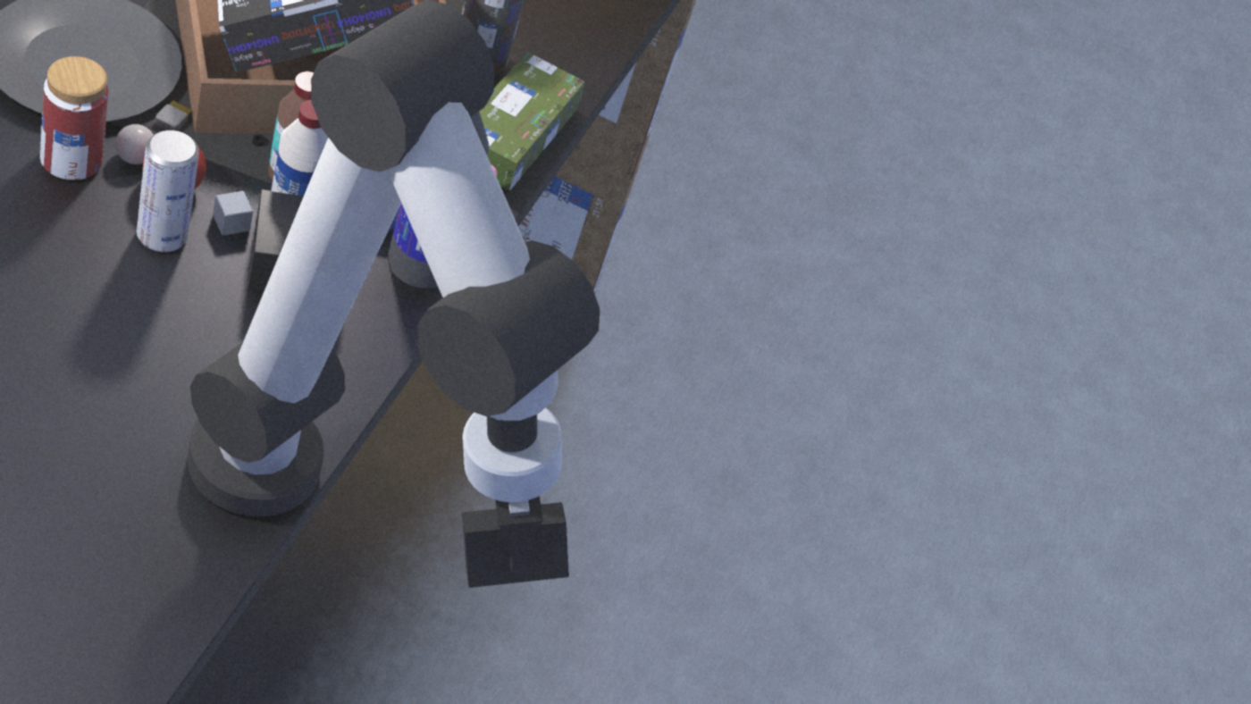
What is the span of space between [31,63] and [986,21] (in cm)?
223.8

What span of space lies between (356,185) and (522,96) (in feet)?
2.595

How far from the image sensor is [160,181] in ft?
7.190

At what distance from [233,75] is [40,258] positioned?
1.192 ft

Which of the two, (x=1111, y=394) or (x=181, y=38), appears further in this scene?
(x=1111, y=394)

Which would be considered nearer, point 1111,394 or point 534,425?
point 534,425

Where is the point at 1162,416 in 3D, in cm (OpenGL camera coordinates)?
(88.6, -10.7, -355.3)

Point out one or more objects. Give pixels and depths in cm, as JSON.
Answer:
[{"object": "box", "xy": [497, 552], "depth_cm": 189.8}, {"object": "can", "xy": [167, 190], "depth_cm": 220.0}]

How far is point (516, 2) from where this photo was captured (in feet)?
8.192

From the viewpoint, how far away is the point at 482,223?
5.428 feet

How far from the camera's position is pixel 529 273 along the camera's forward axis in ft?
5.462

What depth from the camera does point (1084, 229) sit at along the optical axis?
3.819 metres

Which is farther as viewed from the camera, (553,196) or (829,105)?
(829,105)

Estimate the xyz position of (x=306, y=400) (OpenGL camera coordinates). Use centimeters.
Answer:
(-29.8, -4.5, -200.5)

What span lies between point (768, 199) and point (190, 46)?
144.9 centimetres

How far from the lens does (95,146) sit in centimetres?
228.1

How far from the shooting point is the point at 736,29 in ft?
12.958

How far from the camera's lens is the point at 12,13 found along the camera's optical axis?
2.432 m
